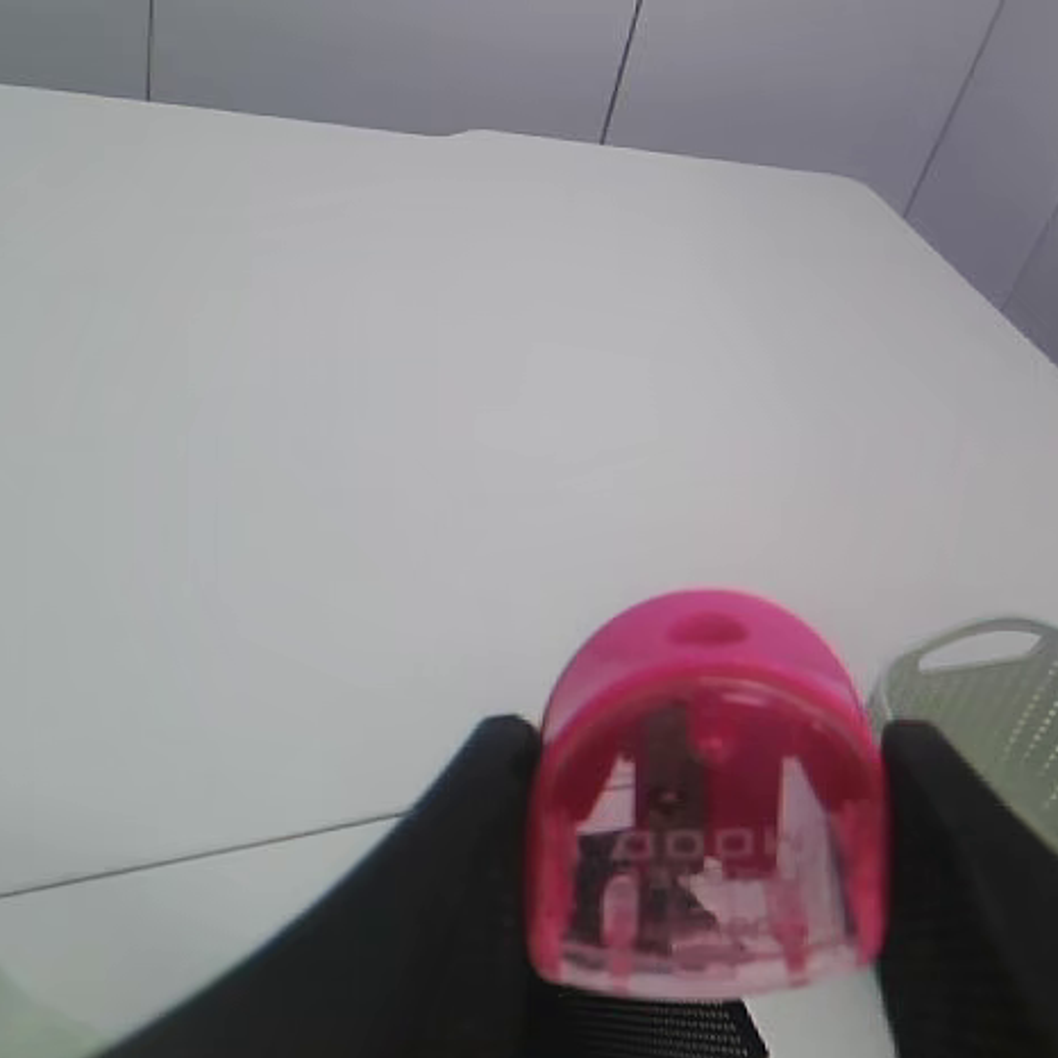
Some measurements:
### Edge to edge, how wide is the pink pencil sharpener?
Close to 3.3 centimetres.

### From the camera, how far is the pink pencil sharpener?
Close to 10.8 centimetres.

